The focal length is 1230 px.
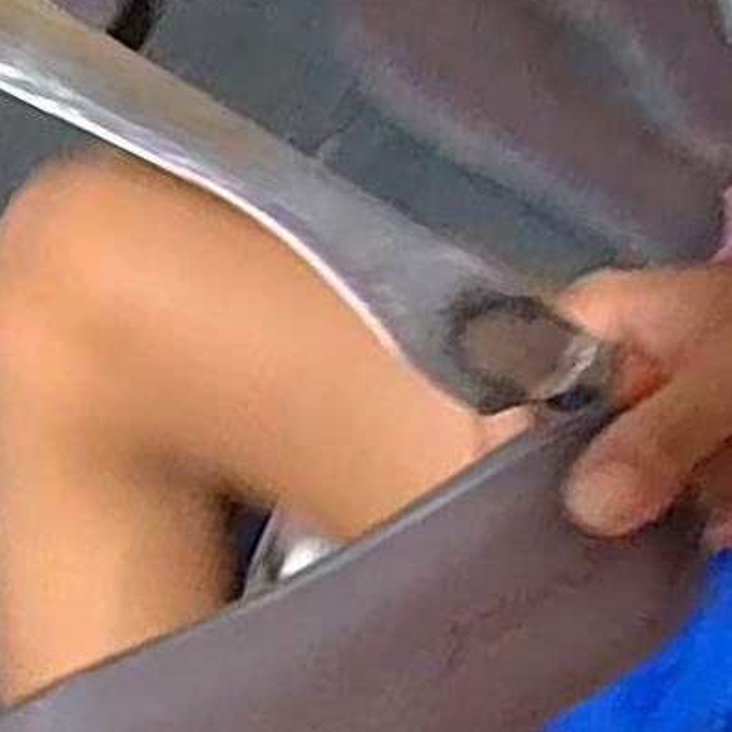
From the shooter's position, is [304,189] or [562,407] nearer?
[304,189]

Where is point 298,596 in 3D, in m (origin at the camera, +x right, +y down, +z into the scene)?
(-0.016, 0.055, 0.289)

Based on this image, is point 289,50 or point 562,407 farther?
point 289,50

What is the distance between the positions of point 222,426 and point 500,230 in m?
0.295

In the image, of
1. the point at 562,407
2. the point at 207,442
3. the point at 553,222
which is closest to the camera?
the point at 562,407

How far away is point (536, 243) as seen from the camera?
0.685 meters

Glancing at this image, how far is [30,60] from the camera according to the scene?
272mm

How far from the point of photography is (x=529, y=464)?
312 millimetres

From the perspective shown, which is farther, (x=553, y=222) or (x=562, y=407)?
(x=553, y=222)

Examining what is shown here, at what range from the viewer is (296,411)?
0.437 metres

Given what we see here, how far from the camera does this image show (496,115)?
69.5cm

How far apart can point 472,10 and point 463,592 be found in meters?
0.483

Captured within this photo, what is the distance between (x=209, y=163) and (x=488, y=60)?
441 mm

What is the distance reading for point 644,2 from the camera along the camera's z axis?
733 millimetres

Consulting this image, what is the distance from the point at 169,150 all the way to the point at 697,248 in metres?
0.457

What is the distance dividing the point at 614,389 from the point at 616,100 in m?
0.399

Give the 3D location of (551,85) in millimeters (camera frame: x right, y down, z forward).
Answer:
(101, -152, 702)

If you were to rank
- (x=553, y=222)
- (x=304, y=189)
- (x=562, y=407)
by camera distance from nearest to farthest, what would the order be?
(x=304, y=189) < (x=562, y=407) < (x=553, y=222)

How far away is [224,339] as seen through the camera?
16.47 inches

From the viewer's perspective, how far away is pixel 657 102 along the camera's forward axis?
2.305ft

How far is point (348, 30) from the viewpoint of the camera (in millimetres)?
705

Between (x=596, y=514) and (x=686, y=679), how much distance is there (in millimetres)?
187

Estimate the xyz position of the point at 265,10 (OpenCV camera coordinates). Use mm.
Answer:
(-57, -197, 707)
